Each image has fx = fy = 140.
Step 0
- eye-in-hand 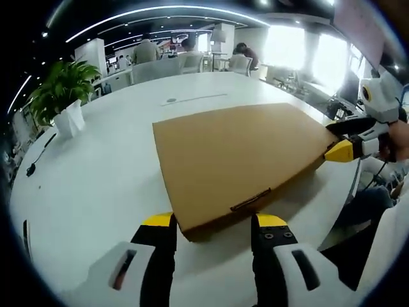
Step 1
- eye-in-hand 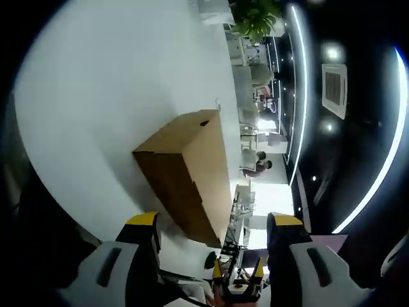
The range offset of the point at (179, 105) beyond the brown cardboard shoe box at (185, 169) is 13.7 cm.
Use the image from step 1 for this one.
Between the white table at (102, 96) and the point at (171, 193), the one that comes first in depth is the white table at (102, 96).
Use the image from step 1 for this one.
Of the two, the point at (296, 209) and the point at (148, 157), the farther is the point at (296, 209).
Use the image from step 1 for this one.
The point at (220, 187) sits 27.5 cm from the camera.
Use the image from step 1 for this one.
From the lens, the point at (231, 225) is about 237.1 cm away.
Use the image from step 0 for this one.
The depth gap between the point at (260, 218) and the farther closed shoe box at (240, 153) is 4.7 cm.
